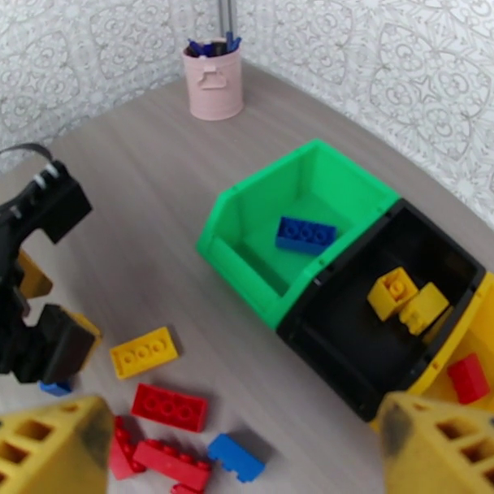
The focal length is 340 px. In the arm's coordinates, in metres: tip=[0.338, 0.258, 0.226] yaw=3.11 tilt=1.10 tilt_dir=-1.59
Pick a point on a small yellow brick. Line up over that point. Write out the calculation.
Small yellow brick: pixel (149, 350)
Going straight down, the gripper lands at: (260, 447)
Gap right in the picture ≈ -0.107 m
Gap up in the picture ≈ 0.092 m
Picture right, in the arm's axes = (cos(yaw), sin(yaw)) = (cos(3.11), sin(3.11)) = (-1.000, 0.032)
Picture up, in the arm's axes = (-sin(yaw), cos(yaw)) = (-0.032, -1.000)
Move = gap right × picture right + gap up × picture up = -0.107 × (-1.000, 0.032) + 0.092 × (-0.032, -1.000) = (0.104, -0.095) m
New position = tip + move = (0.338, 0.258) + (0.104, -0.095) = (0.442, 0.163) m
Length of the move = √(0.104² + (-0.095)²) = 0.141 m
Lined up before the move (within 0.02 m)? 0.141 ≥ 0.02, so no
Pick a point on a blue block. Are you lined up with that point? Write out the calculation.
Blue block: pixel (223, 450)
Going straight down, the gripper lands at: (260, 447)
Gap right in the picture ≈ -0.030 m
Gap up in the picture ≈ -0.004 m
Picture right, in the arm's axes = (cos(yaw), sin(yaw)) = (cos(3.11), sin(3.11)) = (-1.000, 0.032)
Picture up, in the arm's axes = (-sin(yaw), cos(yaw)) = (-0.032, -1.000)
Move = gap right × picture right + gap up × picture up = -0.030 × (-1.000, 0.032) + (-0.004) × (-0.032, -1.000) = (0.030, 0.003) m
New position = tip + move = (0.338, 0.258) + (0.030, 0.003) = (0.368, 0.261) m
Length of the move = √(0.030² + 0.003²) = 0.030 m
Lined up (within 0.02 m)? 0.030 ≥ 0.02, so no
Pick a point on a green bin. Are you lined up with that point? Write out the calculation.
Green bin: pixel (314, 184)
Going straight down, the gripper lands at: (260, 447)
Gap right in the picture ≈ 0.073 m
Gap up in the picture ≈ 0.296 m
Picture right, in the arm's axes = (cos(yaw), sin(yaw)) = (cos(3.11), sin(3.11)) = (-1.000, 0.032)
Picture up, in the arm's axes = (-sin(yaw), cos(yaw)) = (-0.032, -1.000)
Move = gap right × picture right + gap up × picture up = 0.073 × (-1.000, 0.032) + 0.296 × (-0.032, -1.000) = (-0.082, -0.294) m
New position = tip + move = (0.338, 0.258) + (-0.082, -0.294) = (0.256, -0.036) m
Length of the move = √((-0.082)² + (-0.294)²) = 0.305 m
Lined up (within 0.02 m)? 0.305 ≥ 0.02, so no
